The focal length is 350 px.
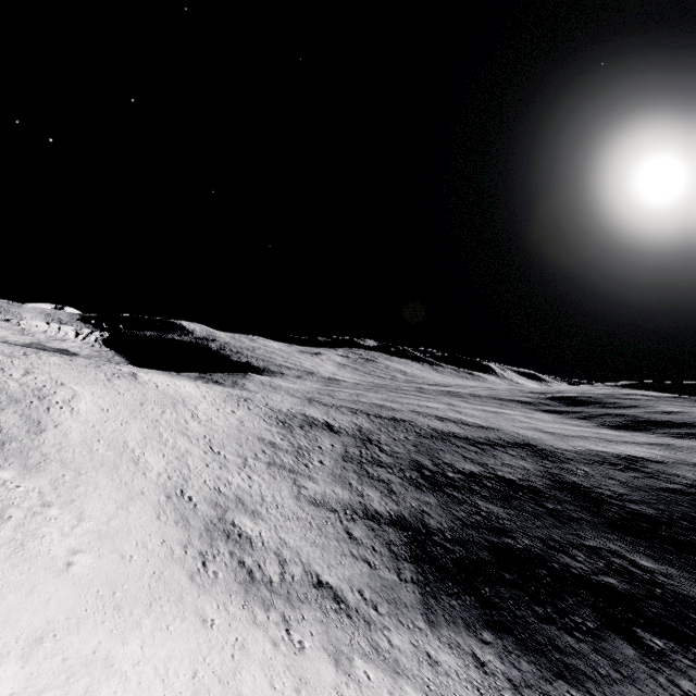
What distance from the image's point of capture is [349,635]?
25031 mm

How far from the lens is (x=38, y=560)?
19.7 meters

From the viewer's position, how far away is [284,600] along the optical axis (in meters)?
26.1

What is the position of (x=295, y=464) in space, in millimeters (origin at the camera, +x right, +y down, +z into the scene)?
(-7398, 16398, 48812)

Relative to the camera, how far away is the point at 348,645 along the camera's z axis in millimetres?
24219

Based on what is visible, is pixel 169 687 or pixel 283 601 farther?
pixel 283 601

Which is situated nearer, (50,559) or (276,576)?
(50,559)

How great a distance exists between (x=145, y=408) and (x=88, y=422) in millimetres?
9879

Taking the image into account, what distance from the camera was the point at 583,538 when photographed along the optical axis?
133 feet

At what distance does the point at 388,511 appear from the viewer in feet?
140

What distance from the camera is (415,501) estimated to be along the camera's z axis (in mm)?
46031

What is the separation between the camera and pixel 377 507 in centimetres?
4322

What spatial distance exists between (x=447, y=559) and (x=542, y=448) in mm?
47191

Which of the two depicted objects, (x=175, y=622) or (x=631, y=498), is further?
(x=631, y=498)

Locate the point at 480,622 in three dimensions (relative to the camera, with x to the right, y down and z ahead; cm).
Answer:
(1100, 2286, 2897)

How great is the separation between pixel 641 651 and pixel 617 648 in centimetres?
162

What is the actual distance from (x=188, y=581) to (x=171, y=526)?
5641 millimetres

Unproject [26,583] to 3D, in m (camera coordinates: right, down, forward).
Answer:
(-16.58, 12.15, 17.95)

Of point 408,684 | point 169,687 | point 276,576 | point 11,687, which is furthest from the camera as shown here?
point 276,576

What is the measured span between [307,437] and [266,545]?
29.5 meters

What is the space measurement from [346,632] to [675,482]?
60955 millimetres

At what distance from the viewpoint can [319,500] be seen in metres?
41.3

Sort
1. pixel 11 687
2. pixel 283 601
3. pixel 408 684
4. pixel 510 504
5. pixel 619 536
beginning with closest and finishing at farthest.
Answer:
pixel 11 687
pixel 408 684
pixel 283 601
pixel 619 536
pixel 510 504
